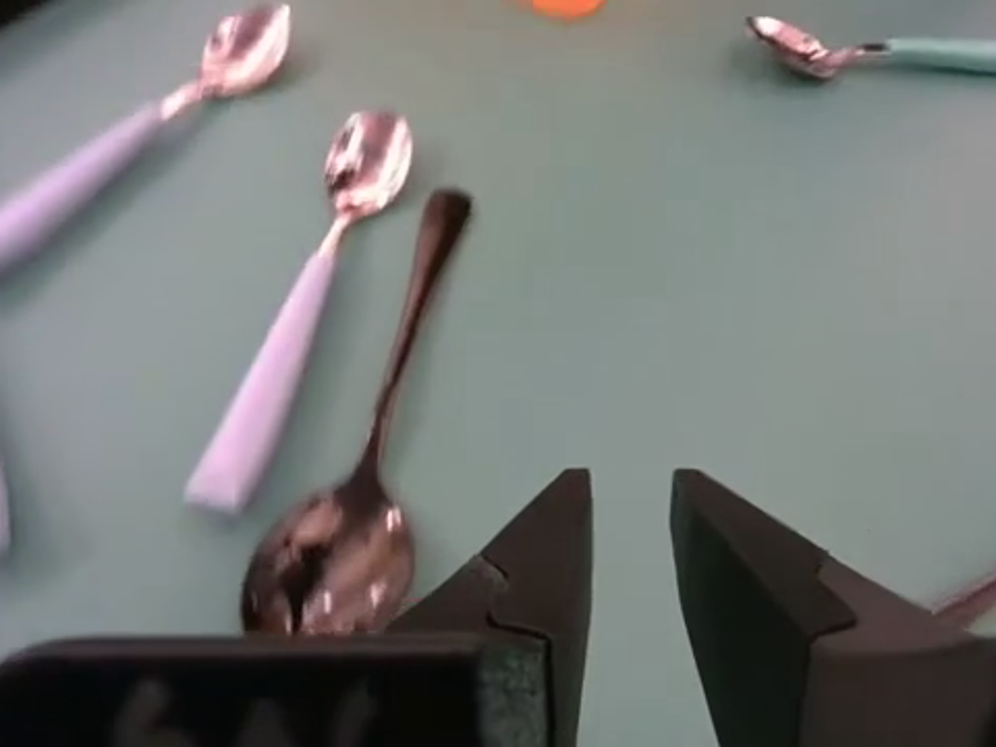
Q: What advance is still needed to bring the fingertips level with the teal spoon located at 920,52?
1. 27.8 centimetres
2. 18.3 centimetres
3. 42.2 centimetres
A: 1
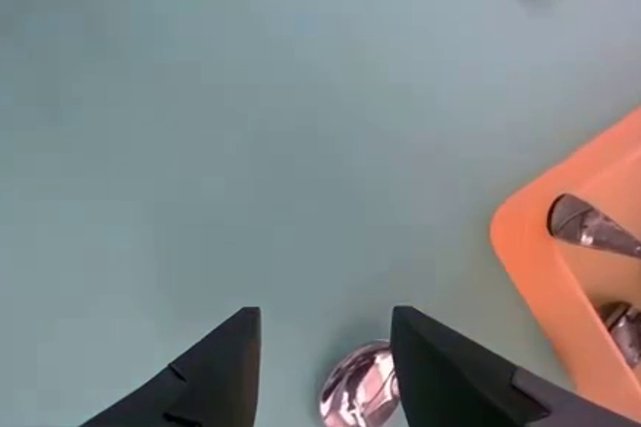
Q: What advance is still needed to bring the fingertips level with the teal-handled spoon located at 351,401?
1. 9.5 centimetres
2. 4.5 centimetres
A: 1
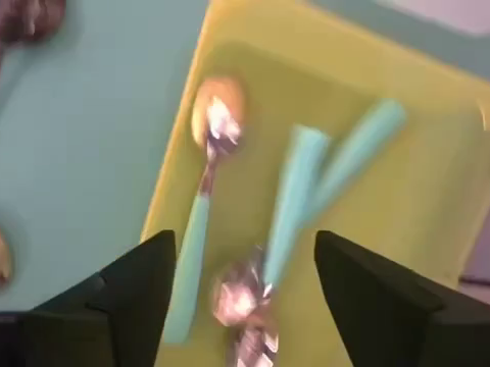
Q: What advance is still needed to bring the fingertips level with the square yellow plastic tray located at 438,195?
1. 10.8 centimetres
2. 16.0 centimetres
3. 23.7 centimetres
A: 1
